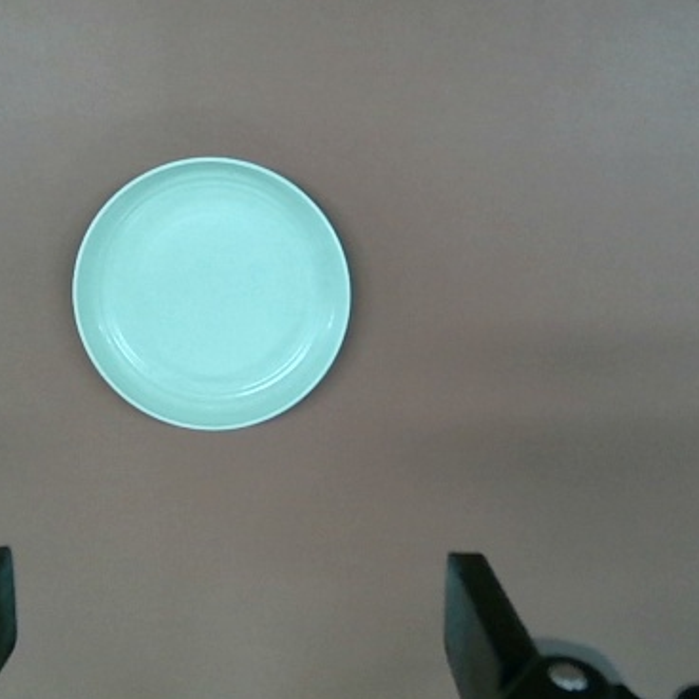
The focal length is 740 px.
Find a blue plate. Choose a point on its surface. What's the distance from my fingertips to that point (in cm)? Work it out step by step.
Where the fingertips would meet: pixel (237, 568), depth ≈ 16.4 cm
Blue plate: pixel (211, 270), depth ≈ 54.6 cm
Forward = object depth - fingertip depth = 54.6 - 16.4 = 38.2 cm
Right of the fingertips ≈ -4.4 cm
Down from the fingertips ≈ -8.2 cm
Distance = √(forward² + right² + down²) = √(38.2² + (-4.4)² + (-8.2)²) = 39.3 cm
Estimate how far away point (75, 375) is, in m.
0.565
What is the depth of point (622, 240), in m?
0.546
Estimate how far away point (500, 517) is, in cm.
58.5
